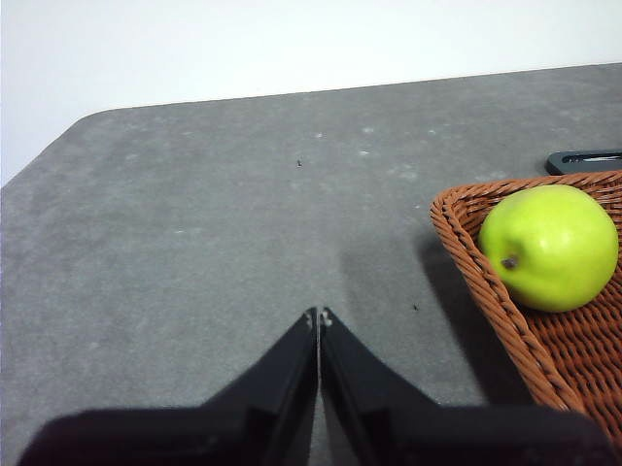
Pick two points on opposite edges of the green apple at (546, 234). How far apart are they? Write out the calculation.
True span ≈ 7.1 cm
Edge pixels: (518, 191), (589, 300)
Span in pixels = √((589 − 518)² + (300 − 191)²) = 130 px
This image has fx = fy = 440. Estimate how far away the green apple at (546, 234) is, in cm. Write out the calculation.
Distance from the camera = focal length × true span ÷ span in pixels = 440 × 7.1 ÷ 130 = 24.0 cm
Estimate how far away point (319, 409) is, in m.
0.238
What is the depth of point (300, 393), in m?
0.094
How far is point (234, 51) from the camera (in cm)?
68.7
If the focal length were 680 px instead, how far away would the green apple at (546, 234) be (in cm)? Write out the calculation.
Distance from the camera = focal length × true span ÷ span in pixels = 680 × 7.1 ÷ 130 = 37.1 cm
